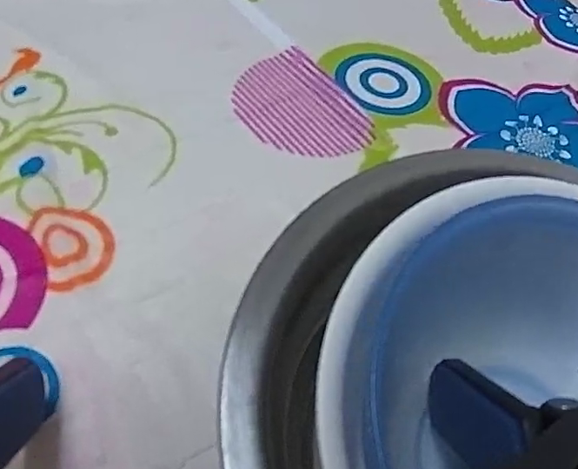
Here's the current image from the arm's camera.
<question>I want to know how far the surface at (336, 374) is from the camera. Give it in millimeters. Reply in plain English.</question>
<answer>The surface at (336, 374) is at a depth of 112 millimeters.</answer>
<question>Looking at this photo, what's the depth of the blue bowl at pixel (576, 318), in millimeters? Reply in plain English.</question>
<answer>The blue bowl at pixel (576, 318) is at a depth of 157 millimeters.</answer>
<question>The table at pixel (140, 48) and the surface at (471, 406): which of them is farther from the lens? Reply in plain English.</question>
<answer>Comparing the surface at (471, 406) and the table at pixel (140, 48), the more distant object is the table at pixel (140, 48).</answer>
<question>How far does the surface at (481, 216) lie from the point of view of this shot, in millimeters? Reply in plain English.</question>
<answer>The camera sees the surface at (481, 216) at a depth of 140 millimeters.</answer>
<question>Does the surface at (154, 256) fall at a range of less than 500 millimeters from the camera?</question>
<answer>yes</answer>
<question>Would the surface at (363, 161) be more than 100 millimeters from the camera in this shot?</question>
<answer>yes</answer>
